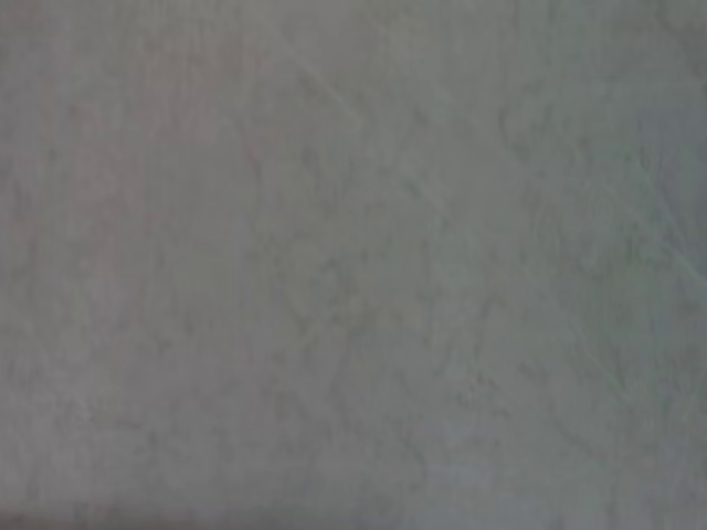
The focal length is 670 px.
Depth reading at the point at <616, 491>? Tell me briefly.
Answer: Depth: 541 millimeters.
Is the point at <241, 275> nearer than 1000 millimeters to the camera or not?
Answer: Yes
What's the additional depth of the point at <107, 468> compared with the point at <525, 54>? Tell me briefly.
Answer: Close to 90 millimeters.
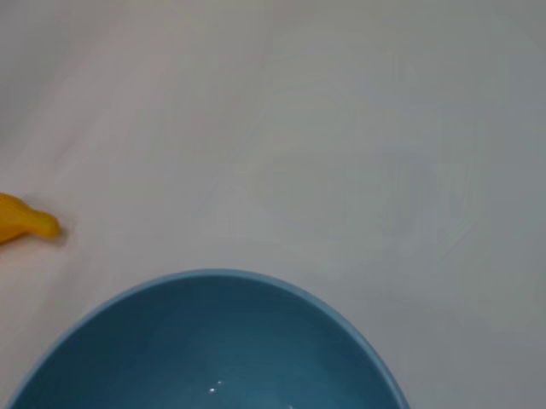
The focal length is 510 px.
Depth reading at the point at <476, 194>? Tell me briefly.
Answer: Depth: 296 millimeters.
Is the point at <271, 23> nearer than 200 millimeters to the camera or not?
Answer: No
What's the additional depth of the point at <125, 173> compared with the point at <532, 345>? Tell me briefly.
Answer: Close to 130 millimeters.
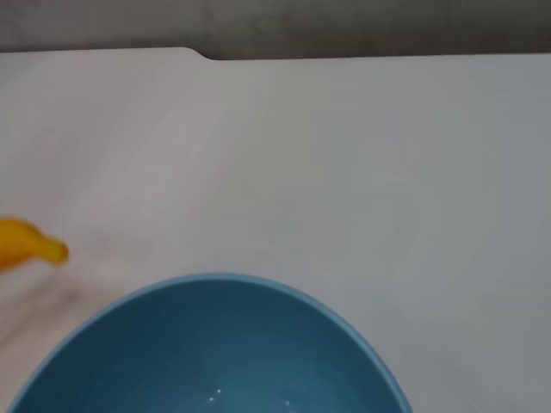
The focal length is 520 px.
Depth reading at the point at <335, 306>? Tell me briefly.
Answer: Depth: 323 millimeters.
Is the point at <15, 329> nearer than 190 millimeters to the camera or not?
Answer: No
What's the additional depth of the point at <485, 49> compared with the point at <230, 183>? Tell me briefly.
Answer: Close to 65 millimeters.
